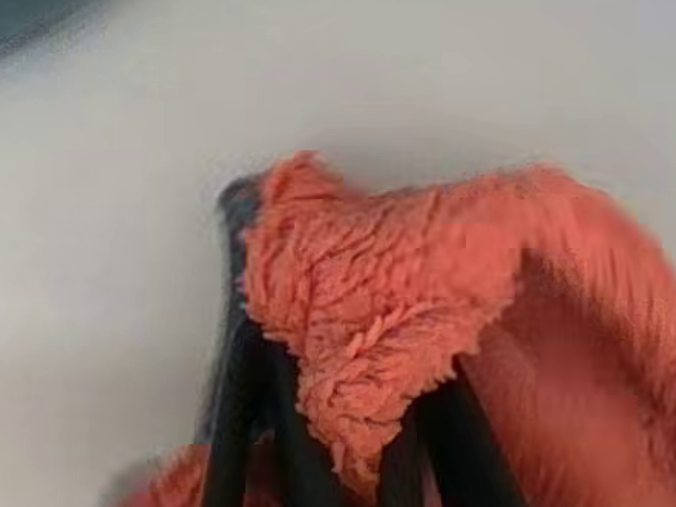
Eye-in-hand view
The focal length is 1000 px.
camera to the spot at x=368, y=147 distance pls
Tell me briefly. The estimated depth of the spot at x=368, y=147 from the camera is 17 centimetres.
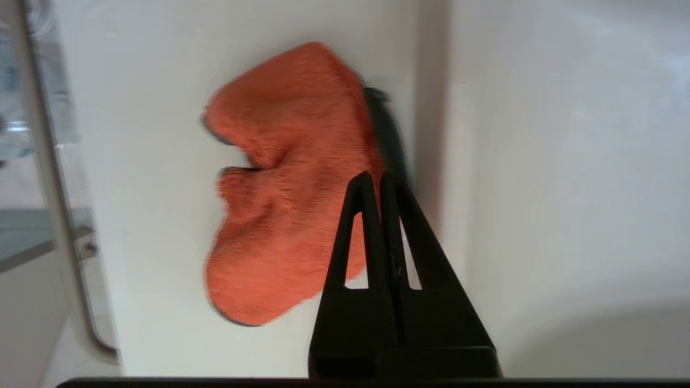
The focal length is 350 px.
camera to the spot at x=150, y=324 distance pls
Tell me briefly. The estimated depth of the spot at x=150, y=324 from the camera is 26 centimetres.
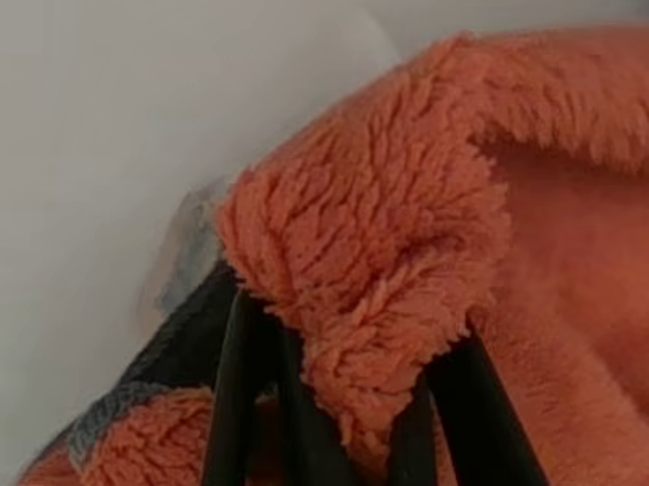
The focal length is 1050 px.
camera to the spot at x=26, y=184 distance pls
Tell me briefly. The estimated depth of the spot at x=26, y=184 from the camera is 24 centimetres.
